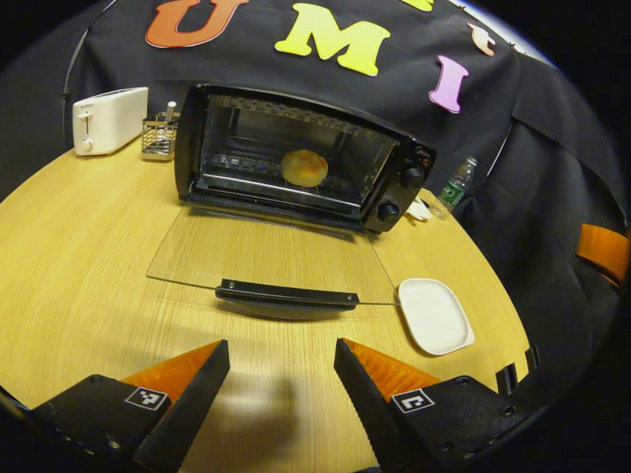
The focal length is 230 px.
1. In the OpenGL convention, where the camera looks down the negative z axis, which object has a z value nearer to zero, the round golden bun at <304, 167> or the dark handle at <287, 296>?
The dark handle
2. Once the picture is rotated 180 degrees, which would have the larger top-origin y pixel value, the dark handle at <287, 296> or the round golden bun at <304, 167>?
The round golden bun
3. With only the camera's flash lighting them and equally reflective surfaces, which should I tell someone will look brighter, the dark handle at <287, 296> or the round golden bun at <304, 167>?
The dark handle
